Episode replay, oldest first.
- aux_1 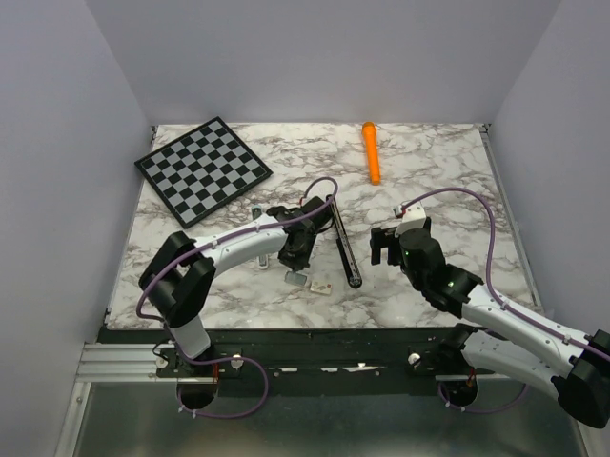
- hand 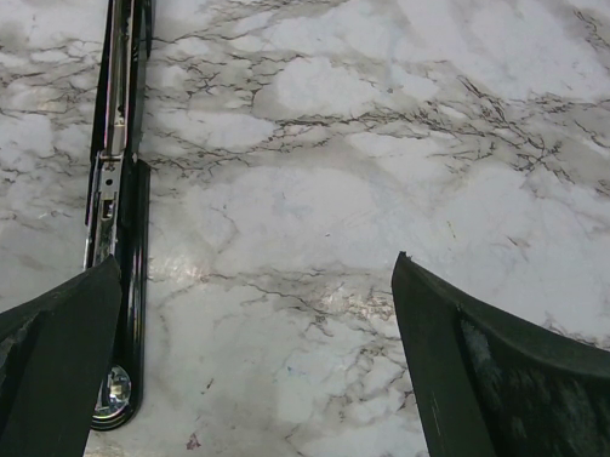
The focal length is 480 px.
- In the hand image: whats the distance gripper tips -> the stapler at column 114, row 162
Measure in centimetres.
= 15.4
